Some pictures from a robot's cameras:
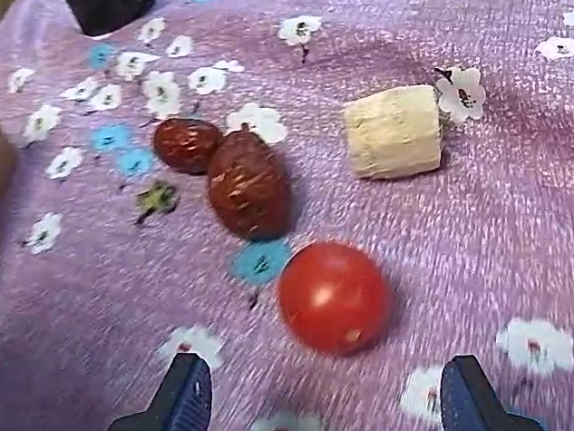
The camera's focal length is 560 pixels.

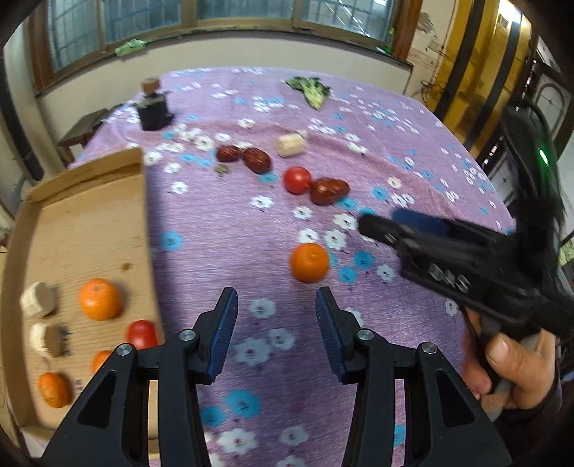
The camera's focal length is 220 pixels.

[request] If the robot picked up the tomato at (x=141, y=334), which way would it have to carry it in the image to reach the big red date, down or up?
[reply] Up
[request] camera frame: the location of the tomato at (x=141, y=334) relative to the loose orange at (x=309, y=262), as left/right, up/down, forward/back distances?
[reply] Left by 118 millimeters, then down by 47 millimeters, then back by 52 millimeters
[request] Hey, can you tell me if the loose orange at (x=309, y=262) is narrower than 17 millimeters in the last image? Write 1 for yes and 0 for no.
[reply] 0
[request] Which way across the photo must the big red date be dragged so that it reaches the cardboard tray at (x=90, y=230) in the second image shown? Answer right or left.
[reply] Left
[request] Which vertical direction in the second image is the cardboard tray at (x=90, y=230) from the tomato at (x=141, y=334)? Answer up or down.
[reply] Up
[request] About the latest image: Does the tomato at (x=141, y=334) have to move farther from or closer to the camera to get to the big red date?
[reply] Farther
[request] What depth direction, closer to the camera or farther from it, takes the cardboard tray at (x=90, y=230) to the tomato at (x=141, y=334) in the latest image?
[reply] Closer
